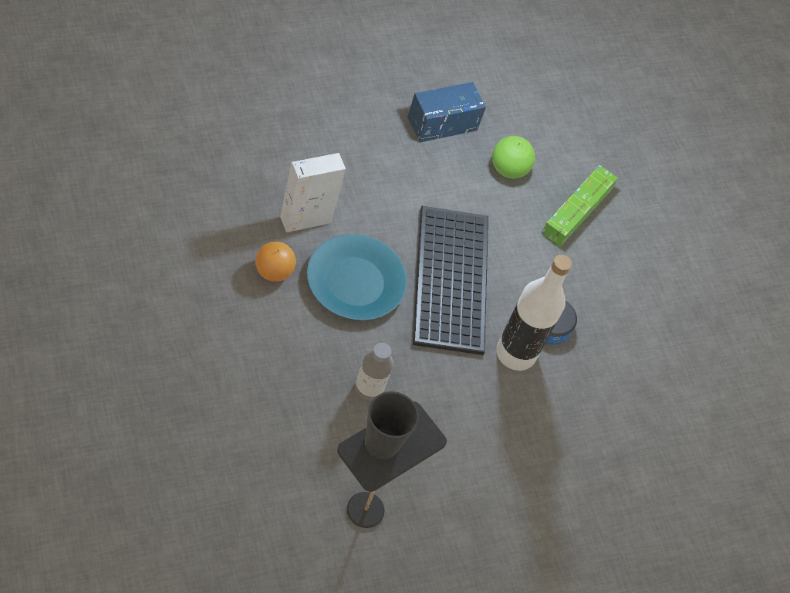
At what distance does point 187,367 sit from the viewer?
2498mm

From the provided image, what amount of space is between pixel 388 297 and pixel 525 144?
0.427 m

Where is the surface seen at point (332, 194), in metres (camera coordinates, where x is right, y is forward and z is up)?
(-0.112, 2.627, 0.183)

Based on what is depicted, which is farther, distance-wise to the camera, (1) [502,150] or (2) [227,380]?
(1) [502,150]

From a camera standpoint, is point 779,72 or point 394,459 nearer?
point 394,459

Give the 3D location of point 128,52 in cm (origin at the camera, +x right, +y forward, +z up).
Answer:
(-51.9, 283.3, 47.4)

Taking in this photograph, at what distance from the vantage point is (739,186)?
9.650 feet

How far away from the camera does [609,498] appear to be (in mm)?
2515

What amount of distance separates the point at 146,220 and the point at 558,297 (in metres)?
0.763

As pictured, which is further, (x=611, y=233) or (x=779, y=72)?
(x=779, y=72)

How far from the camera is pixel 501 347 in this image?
2598 mm

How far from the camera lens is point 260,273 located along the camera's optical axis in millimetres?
2594

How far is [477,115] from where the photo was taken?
111.96 inches

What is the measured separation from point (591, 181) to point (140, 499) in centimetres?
107.6

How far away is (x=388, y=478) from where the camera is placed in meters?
2.177

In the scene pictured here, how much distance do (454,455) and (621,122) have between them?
2.830 ft

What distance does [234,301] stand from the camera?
2.584 m

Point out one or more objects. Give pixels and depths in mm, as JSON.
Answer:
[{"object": "box", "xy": [446, 112], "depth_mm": 2804}, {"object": "plate", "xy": [356, 276], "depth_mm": 2654}]
